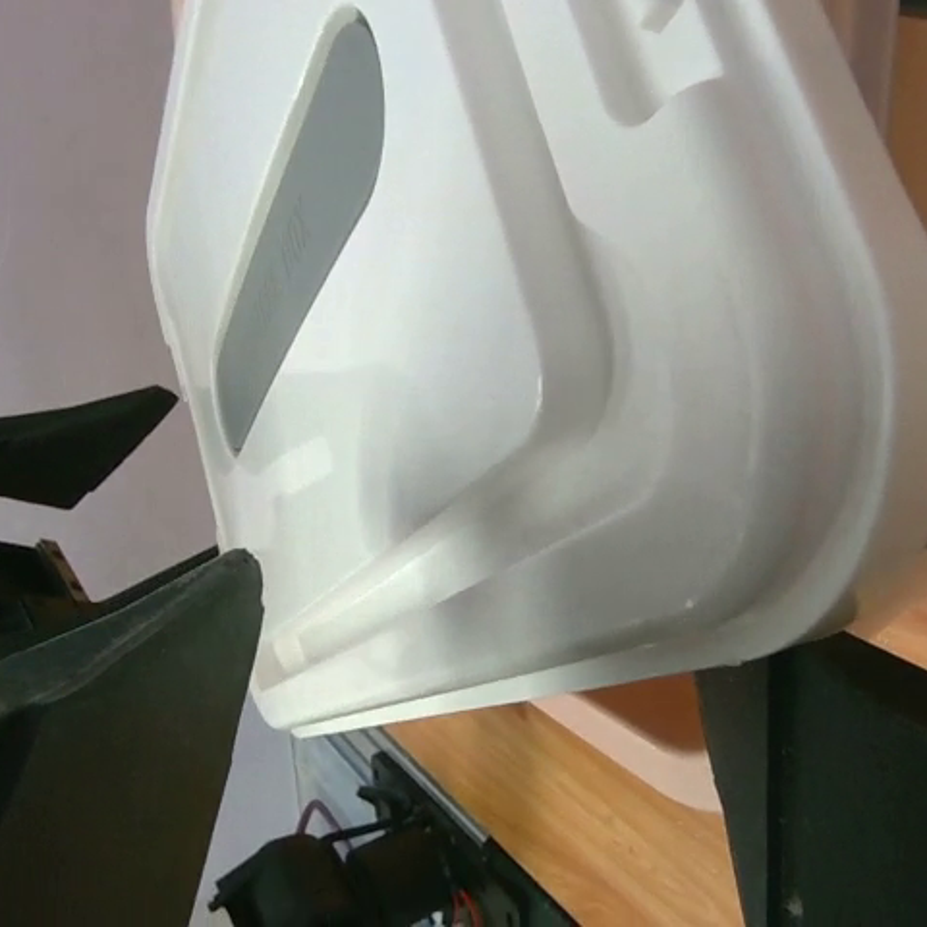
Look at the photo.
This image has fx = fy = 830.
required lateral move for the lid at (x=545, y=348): Right.
